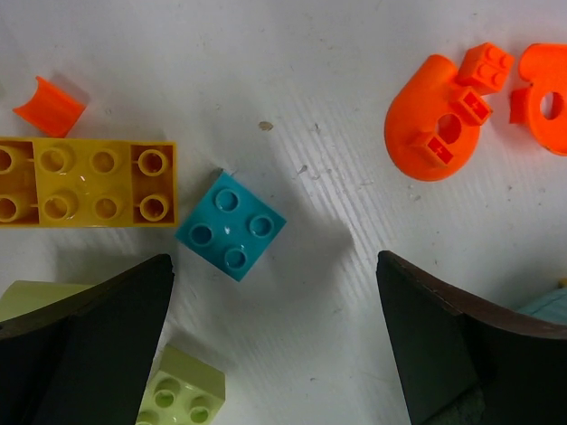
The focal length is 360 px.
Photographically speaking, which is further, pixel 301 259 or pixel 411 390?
pixel 301 259

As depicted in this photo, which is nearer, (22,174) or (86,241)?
(22,174)

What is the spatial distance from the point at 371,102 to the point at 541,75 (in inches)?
2.96

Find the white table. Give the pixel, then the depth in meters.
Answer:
(294, 50), 0.149 meters

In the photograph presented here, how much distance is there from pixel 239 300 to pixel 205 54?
0.105 m

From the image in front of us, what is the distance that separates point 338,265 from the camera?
0.168 metres

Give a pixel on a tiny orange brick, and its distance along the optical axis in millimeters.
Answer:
(484, 66), 150 millimeters

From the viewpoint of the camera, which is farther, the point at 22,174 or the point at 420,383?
the point at 22,174

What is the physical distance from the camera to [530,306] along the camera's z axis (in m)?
0.166

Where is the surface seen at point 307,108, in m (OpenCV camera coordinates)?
(0.010, -0.044, 0.154)

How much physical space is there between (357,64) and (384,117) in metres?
0.026

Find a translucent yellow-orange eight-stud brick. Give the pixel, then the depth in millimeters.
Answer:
(81,183), 124 millimeters

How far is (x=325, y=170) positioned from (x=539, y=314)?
117 millimetres

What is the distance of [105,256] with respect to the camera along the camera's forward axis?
0.149 m

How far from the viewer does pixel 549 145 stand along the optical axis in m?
0.158

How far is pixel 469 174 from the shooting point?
17.2cm

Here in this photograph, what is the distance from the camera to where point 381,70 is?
15.6 cm

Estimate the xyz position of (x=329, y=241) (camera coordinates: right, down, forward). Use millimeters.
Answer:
(21, 14, 165)

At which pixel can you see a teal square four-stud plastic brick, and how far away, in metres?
(231, 223), 0.136 metres

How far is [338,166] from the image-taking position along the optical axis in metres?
0.160

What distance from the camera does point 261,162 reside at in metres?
0.154
